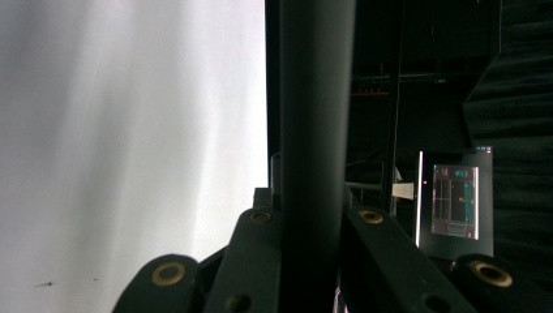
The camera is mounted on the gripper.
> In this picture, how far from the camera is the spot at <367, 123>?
191.5 cm.
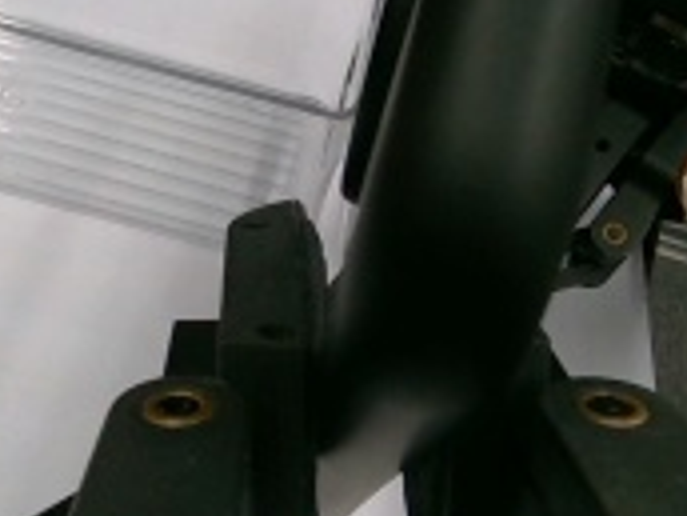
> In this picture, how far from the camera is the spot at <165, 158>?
31.0 cm.
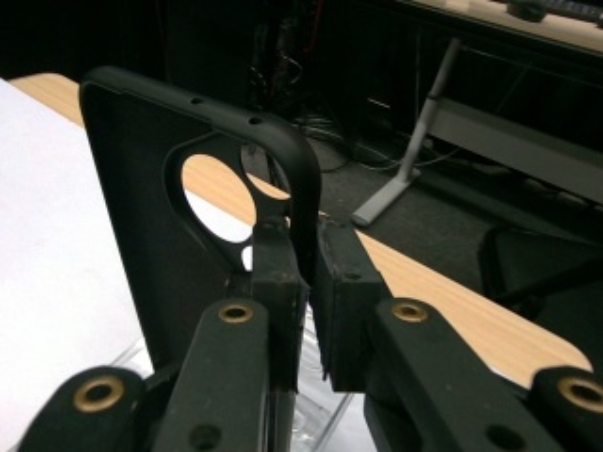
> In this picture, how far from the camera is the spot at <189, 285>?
16.3 cm.
